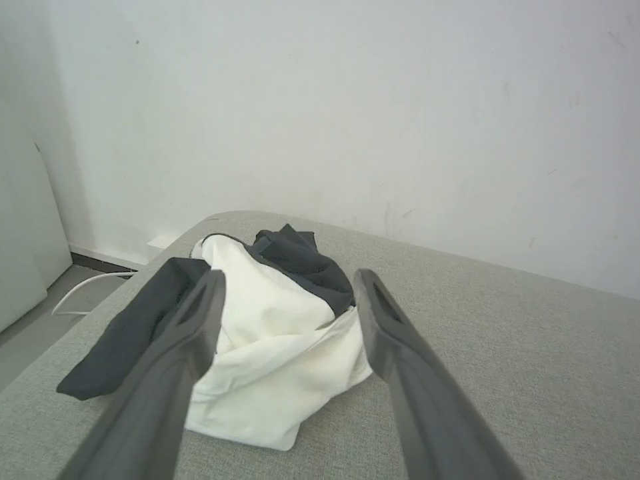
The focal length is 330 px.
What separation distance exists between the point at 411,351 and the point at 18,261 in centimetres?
91.9

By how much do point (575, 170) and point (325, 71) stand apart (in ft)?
1.46

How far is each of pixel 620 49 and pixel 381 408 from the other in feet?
1.94

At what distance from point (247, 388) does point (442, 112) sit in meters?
0.52

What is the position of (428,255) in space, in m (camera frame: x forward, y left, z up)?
(0.479, -0.152, -0.023)

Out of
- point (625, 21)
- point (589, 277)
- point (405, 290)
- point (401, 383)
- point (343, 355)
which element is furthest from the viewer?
point (589, 277)

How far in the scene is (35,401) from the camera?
0.713ft

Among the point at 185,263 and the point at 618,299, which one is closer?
the point at 185,263

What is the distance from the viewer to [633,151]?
1.707 ft

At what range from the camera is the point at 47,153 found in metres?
0.74

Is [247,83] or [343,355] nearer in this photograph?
[343,355]

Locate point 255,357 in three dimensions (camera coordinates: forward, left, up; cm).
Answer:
(19.2, 3.8, -6.9)

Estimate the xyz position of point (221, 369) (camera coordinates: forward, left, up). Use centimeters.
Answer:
(18.9, 5.8, -7.5)

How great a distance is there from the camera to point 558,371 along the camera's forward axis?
0.985 feet

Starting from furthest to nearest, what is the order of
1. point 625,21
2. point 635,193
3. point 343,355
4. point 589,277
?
point 589,277
point 635,193
point 625,21
point 343,355

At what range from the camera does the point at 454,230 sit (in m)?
0.64

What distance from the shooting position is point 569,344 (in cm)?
33.7

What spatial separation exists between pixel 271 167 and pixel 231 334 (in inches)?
19.18

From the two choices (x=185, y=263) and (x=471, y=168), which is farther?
(x=471, y=168)

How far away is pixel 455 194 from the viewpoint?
609 millimetres

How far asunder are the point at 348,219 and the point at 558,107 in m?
0.39

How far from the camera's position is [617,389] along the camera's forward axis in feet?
0.96

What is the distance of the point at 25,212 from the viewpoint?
26.84 inches
